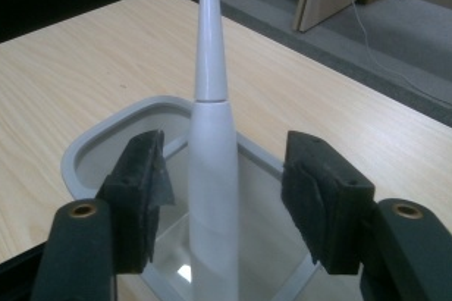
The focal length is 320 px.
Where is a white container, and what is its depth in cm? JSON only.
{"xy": [104, 134], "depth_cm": 15.9}
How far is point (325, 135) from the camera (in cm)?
30.8
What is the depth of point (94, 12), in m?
0.465
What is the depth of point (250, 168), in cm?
15.5
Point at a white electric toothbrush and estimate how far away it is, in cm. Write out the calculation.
Position in the image: (212, 171)
Edges: (190, 133), (235, 133)
Span in the image = 235 - 190 = 45 px
True span ≈ 2.0 cm
Depth = focal length × true span / span in the image = 320 × 2.0 / 45 = 14.2 cm
